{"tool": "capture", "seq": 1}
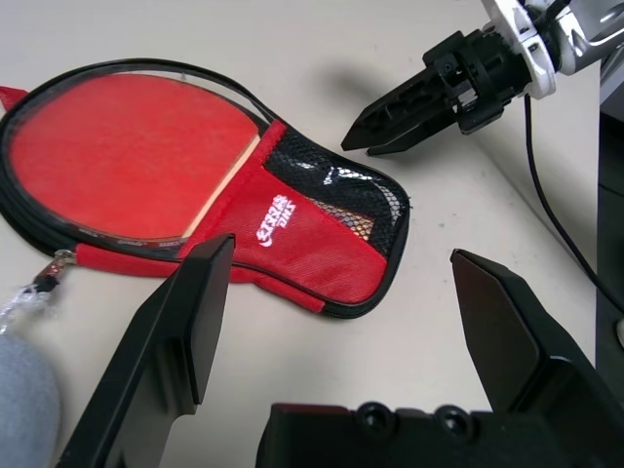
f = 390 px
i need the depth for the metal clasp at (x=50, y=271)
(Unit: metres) 0.220 m.
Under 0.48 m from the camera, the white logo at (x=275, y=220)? Yes.
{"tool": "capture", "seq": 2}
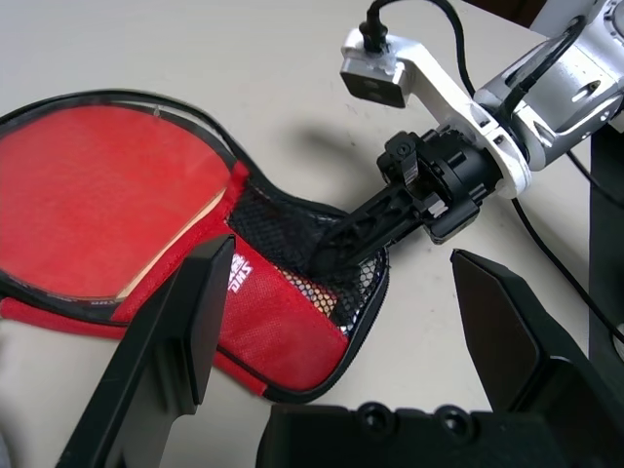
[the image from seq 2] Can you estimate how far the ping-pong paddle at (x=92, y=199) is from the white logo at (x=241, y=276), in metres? 0.114 m.
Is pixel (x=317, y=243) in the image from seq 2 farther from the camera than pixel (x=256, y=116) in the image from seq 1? No.
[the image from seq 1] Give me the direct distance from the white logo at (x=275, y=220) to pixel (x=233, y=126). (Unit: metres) 0.093 m.
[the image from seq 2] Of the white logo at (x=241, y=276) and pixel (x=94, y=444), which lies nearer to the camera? Pixel (x=94, y=444).
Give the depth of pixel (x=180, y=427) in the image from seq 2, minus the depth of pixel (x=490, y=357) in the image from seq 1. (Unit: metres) 0.107 m.
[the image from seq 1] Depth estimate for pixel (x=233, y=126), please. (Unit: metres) 0.304 m.
